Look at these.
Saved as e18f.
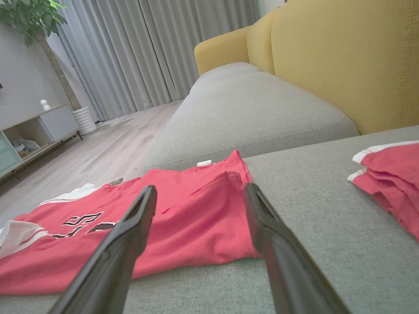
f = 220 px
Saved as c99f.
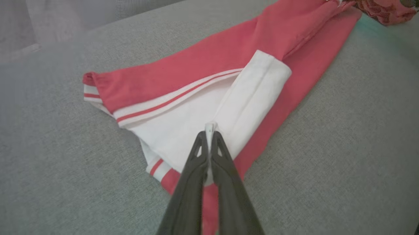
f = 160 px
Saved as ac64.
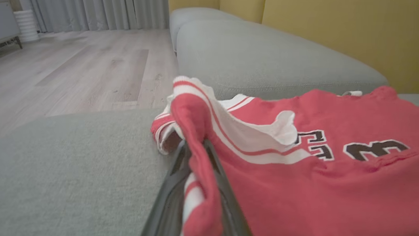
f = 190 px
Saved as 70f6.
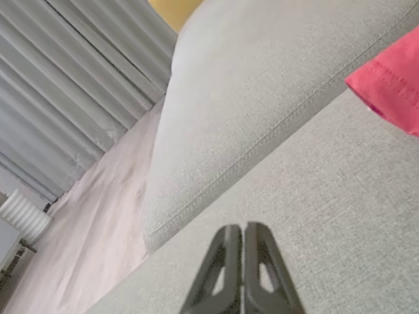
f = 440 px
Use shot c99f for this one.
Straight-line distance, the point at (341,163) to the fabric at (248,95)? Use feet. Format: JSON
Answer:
{"estimate_ft": 0.4}
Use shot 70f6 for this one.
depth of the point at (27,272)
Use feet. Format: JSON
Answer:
{"estimate_ft": 9.2}
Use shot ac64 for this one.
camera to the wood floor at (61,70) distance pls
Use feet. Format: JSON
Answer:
{"estimate_ft": 4.8}
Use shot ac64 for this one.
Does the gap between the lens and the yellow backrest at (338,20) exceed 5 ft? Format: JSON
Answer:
{"estimate": false}
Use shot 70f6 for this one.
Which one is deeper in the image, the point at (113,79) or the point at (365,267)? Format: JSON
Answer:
{"estimate": "point at (113,79)"}
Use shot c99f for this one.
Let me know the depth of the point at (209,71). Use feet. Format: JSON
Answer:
{"estimate_ft": 0.6}
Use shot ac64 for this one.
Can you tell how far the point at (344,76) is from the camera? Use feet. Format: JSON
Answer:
{"estimate_ft": 1.8}
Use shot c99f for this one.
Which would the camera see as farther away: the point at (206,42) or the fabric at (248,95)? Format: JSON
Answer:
{"estimate": "point at (206,42)"}
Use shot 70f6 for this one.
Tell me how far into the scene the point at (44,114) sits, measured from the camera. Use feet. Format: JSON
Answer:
{"estimate_ft": 12.5}
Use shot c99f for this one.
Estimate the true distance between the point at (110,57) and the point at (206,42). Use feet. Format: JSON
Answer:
{"estimate_ft": 0.4}
